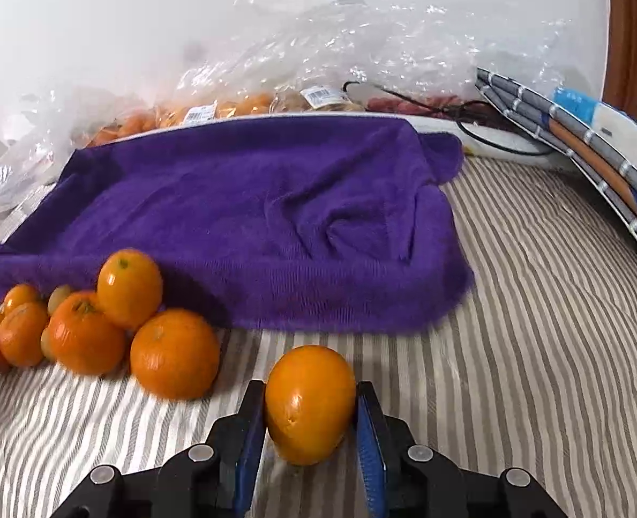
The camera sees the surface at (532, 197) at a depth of 0.245 m.
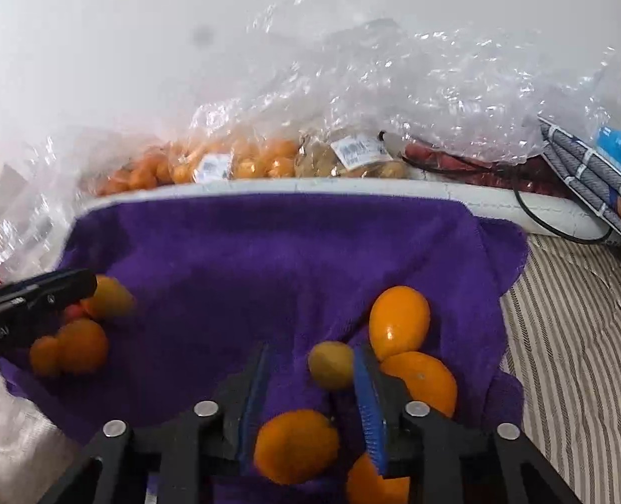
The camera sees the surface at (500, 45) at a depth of 0.227 m.
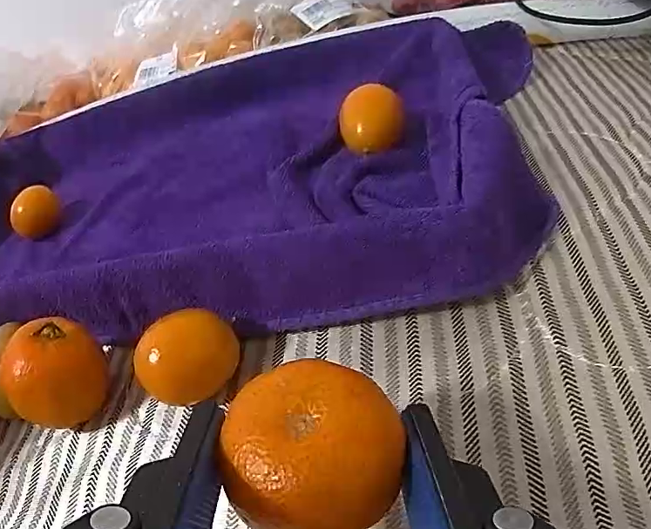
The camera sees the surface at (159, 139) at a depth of 0.362 m.
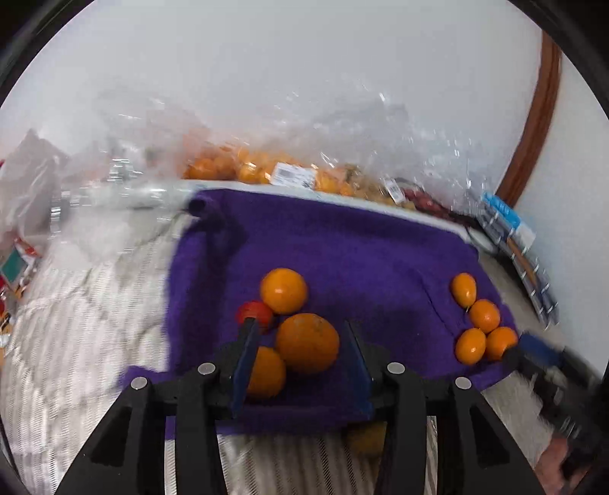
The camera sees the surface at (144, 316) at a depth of 0.153 m.
